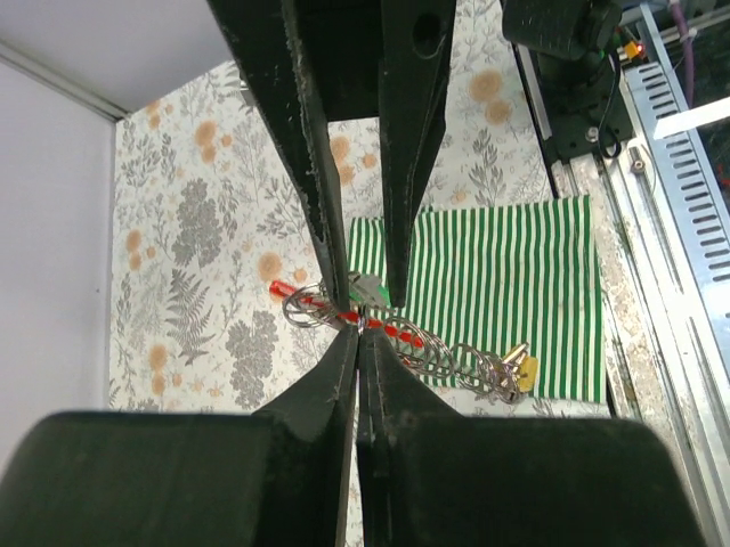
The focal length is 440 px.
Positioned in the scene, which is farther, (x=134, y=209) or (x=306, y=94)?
(x=134, y=209)

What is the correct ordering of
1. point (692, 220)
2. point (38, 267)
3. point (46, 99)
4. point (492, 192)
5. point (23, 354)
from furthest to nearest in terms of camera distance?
point (46, 99)
point (38, 267)
point (23, 354)
point (492, 192)
point (692, 220)

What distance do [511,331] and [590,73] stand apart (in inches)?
10.53

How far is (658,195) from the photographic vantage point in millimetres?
416

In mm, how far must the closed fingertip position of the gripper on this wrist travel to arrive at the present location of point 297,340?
428

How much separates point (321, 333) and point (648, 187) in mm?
384

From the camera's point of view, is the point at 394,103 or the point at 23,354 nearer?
the point at 394,103

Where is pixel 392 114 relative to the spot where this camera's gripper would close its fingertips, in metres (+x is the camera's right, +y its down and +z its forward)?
(0.010, -0.063, -0.031)

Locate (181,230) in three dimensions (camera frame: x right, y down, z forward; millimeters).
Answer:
(-294, -77, 700)

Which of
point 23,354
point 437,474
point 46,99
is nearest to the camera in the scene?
point 437,474

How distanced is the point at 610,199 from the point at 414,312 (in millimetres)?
229

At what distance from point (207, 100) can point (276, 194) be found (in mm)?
251

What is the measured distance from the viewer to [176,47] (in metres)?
0.754

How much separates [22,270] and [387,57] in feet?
2.519

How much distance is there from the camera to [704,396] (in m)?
0.371

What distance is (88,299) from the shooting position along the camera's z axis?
74.9 centimetres

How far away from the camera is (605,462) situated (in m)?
0.031

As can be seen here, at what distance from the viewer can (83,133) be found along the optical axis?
0.812 meters

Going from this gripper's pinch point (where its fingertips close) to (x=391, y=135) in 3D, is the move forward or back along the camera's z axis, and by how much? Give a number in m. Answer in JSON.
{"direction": "back", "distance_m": 0.029}

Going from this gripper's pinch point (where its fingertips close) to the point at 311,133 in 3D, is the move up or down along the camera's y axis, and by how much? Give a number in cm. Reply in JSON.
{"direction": "up", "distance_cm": 5.9}

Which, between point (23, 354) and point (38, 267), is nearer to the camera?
point (23, 354)

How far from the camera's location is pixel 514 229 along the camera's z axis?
463 mm

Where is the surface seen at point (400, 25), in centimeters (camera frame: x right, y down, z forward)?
(0.8, -6.2, 10.7)

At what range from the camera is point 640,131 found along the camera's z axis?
43.3cm

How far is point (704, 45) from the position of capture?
42.4 centimetres

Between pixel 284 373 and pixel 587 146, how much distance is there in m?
0.431

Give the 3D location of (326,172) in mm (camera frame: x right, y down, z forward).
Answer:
(-12, -32, 131)
